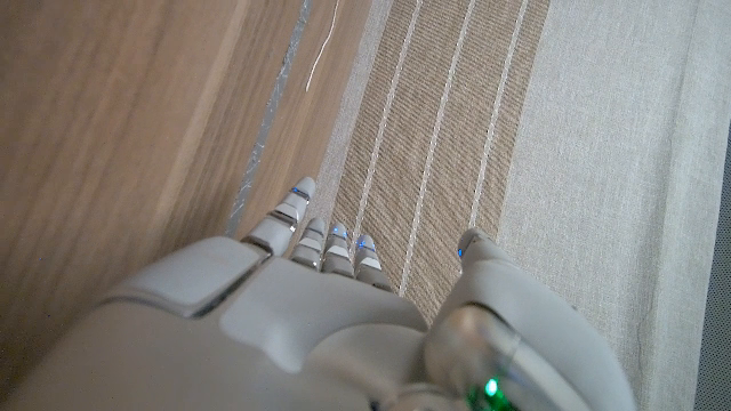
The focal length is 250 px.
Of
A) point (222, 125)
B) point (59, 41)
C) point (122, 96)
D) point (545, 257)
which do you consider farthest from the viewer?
point (545, 257)

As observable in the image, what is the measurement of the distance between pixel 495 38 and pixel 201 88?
0.59 metres

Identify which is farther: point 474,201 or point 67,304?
point 474,201

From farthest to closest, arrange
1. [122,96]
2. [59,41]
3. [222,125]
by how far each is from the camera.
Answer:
1. [222,125]
2. [122,96]
3. [59,41]

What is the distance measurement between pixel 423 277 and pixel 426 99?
0.32 metres

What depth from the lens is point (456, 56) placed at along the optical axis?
0.52 metres

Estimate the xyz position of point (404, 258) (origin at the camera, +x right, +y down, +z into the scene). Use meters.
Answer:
(0.081, 0.079, 0.461)

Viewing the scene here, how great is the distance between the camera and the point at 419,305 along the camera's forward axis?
454 mm

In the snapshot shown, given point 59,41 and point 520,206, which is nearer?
point 59,41

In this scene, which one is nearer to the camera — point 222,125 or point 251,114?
point 222,125

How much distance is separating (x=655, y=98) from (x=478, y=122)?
1.251 ft

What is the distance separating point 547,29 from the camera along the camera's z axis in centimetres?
52.8

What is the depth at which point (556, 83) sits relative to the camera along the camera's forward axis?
514mm

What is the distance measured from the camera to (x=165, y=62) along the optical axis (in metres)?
0.12

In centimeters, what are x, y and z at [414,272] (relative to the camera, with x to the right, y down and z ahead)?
(9.7, 10.2, 45.9)

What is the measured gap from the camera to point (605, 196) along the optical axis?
0.49 m

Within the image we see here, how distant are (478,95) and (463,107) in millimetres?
40

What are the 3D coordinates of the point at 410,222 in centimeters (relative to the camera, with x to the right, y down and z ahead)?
(9.2, 1.8, 46.8)

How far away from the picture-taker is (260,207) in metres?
0.28

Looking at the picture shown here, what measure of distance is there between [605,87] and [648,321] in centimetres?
42.8

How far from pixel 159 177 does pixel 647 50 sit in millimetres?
864

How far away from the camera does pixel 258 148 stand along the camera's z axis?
233 mm

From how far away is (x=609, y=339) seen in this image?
0.47 meters
